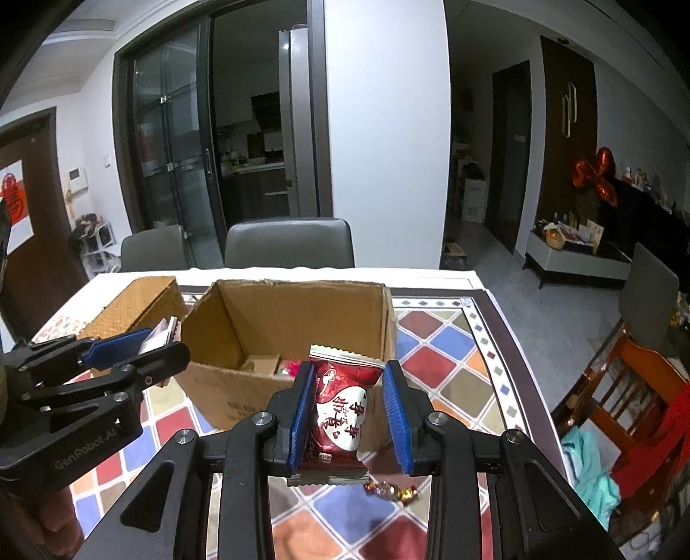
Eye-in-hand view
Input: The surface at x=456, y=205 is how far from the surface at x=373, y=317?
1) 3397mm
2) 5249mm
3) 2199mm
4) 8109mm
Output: 1
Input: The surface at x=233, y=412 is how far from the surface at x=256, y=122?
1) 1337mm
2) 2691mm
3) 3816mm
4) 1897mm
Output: 3
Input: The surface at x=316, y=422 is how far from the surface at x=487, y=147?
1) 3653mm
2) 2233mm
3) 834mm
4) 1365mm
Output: 1
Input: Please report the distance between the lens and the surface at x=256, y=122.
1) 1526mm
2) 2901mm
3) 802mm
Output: 2
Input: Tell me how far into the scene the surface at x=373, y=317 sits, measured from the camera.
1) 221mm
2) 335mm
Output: 2
